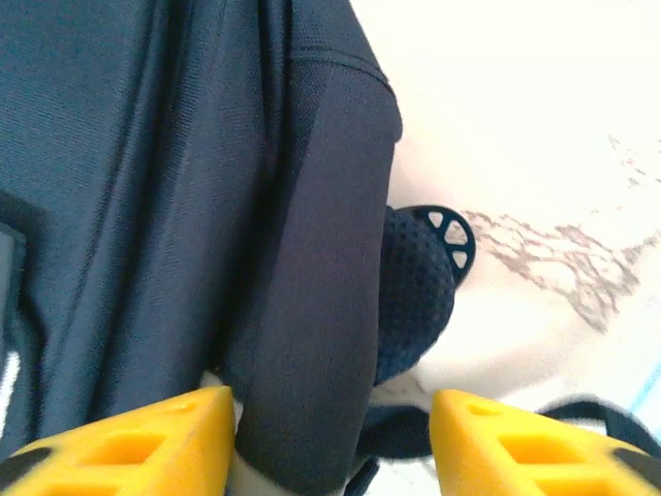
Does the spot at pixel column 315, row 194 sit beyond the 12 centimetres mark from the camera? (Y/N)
N

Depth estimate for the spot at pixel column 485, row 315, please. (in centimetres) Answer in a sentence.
The spot at pixel column 485, row 315 sits 13.3 centimetres from the camera.

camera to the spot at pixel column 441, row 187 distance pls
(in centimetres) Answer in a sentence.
Looking through the camera, the spot at pixel column 441, row 187 is about 13.7 centimetres away.

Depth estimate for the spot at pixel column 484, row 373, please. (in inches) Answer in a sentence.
Looking through the camera, the spot at pixel column 484, row 373 is about 5.2 inches away.

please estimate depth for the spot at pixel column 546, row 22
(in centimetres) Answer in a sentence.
The spot at pixel column 546, row 22 lies at roughly 13.1 centimetres from the camera.

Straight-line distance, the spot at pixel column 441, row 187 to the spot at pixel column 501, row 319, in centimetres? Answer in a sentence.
The distance of the spot at pixel column 441, row 187 from the spot at pixel column 501, row 319 is about 4.8 centimetres.

